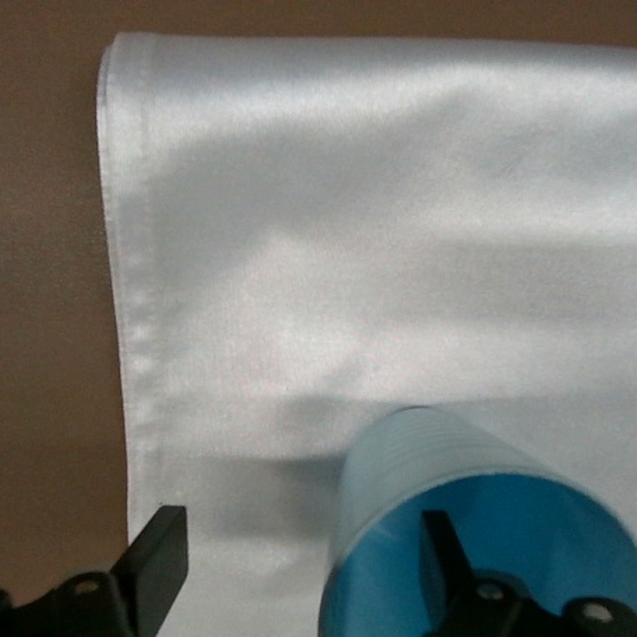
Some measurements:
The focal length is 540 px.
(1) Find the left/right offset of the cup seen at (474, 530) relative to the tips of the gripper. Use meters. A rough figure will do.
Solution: 0.06 to the right
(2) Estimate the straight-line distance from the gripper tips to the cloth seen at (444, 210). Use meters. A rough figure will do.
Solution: 0.12
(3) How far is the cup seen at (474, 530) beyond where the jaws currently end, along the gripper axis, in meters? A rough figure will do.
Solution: 0.03
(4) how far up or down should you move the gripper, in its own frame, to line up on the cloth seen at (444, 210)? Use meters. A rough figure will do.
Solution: 0.10 up
